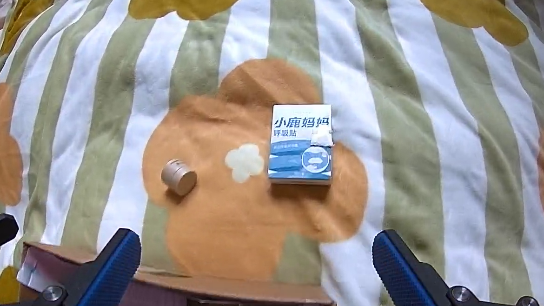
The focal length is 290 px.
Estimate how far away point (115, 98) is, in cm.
39.6
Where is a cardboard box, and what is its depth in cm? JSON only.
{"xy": [235, 294], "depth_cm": 18.7}
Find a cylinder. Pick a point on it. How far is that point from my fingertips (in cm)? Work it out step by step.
Where the fingertips would meet: pixel (259, 232), depth ≈ 12.9 cm
Cylinder: pixel (178, 178), depth ≈ 30.2 cm
Forward = object depth - fingertip depth = 30.2 - 12.9 = 17.3 cm
Right of the fingertips ≈ -8.5 cm
Down from the fingertips ≈ -0.9 cm
Distance = √(forward² + right² + down²) = √(17.3² + (-8.5)² + (-0.9)²) = 19.3 cm
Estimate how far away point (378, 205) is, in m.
0.28
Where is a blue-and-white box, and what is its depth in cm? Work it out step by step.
Pixel: (301, 144)
Edge pixels: (270, 143), (332, 145)
Size in pixels = √((332 - 270)² + (145 - 143)²) = 62 px
Actual size ≈ 6.5 cm
Distance from the camera = focal length · actual size / size in pixels = 290 · 6.5 / 62 = 30.4 cm
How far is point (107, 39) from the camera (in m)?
0.42
